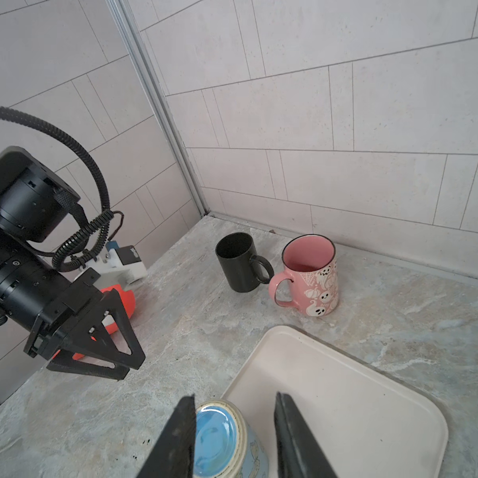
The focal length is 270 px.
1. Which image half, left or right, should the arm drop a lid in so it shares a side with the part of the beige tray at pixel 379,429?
right
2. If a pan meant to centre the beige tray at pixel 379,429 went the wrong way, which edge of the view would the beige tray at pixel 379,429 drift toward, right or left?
right
